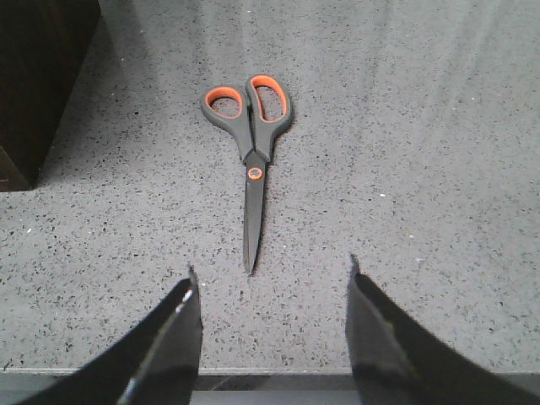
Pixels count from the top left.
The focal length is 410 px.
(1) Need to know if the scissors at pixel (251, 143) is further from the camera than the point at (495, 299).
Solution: Yes
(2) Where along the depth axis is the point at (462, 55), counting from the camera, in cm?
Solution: Somewhere near 41.7 cm.
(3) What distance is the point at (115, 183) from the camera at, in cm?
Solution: It's 31.5 cm away.
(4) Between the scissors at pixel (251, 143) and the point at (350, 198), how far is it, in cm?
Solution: About 8.9 cm.
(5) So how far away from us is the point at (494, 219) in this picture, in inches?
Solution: Somewhere near 11.7 in.
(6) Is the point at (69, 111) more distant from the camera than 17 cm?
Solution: Yes
